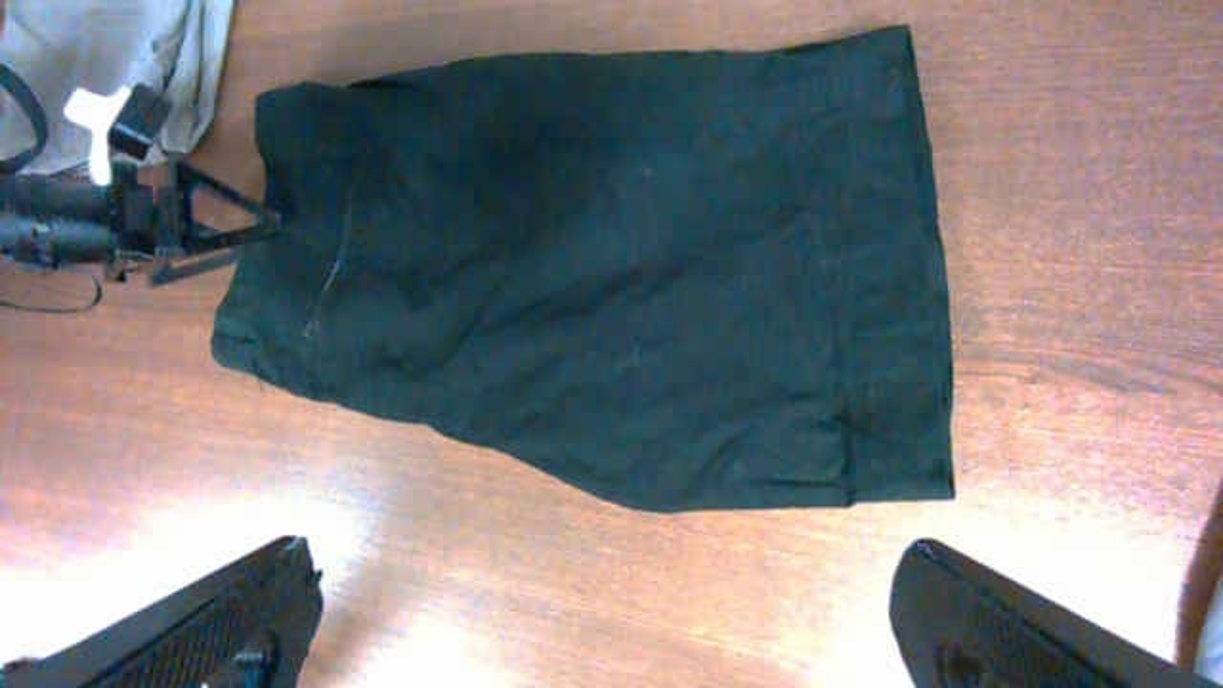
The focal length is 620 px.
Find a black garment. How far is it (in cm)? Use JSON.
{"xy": [600, 274], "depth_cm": 43.6}
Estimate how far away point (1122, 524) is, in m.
0.33
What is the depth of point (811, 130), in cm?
39.6
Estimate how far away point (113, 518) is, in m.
0.54
